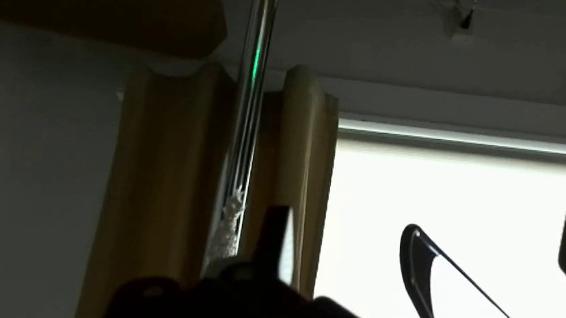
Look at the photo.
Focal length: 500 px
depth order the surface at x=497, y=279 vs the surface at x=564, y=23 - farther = surface at x=564, y=23
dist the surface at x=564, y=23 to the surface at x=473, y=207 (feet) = 2.6
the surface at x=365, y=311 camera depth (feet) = 4.2
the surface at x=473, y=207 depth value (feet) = 4.5
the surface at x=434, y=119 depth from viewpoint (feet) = 4.8
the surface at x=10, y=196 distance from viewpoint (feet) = 4.8
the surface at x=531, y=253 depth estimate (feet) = 4.3
